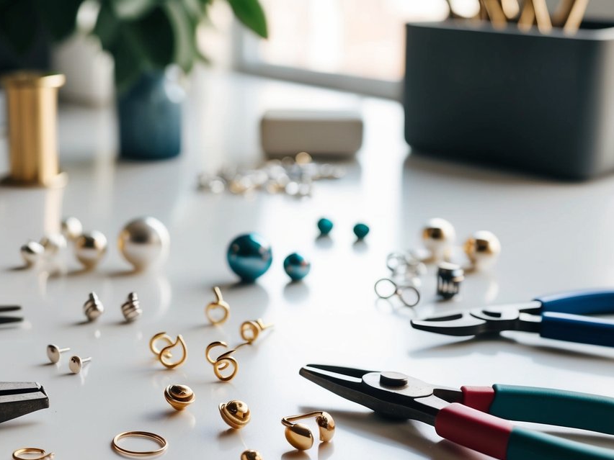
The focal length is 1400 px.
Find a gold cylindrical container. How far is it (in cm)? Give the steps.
Location: (32, 127)
Opposite edges: (30, 70), (36, 186)
Size in pixels = √((36 - 30)² + (186 - 70)²) = 116 px
Physical size ≈ 7.3 cm
Depth = focal length × physical size / size in pixels = 1400 × 7.3 / 116 = 88.1 cm
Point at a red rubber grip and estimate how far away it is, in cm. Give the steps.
Location: (474, 430)
Opposite edges: (437, 415), (507, 442)
Size in pixels = √((507 - 437)² + (442 - 415)²) = 75 px
Physical size ≈ 2.8 cm
Depth = focal length × physical size / size in pixels = 1400 × 2.8 / 75 = 52.3 cm
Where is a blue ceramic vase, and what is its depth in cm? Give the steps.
Location: (150, 117)
Opposite edges: (144, 159), (158, 70)
Size in pixels = √((158 - 144)² + (159 - 70)²) = 90 px
Physical size ≈ 6.1 cm
Depth = focal length × physical size / size in pixels = 1400 × 6.1 / 90 = 94.9 cm
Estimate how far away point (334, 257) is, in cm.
73.6
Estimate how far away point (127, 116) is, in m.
0.97
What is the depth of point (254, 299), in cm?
67.7
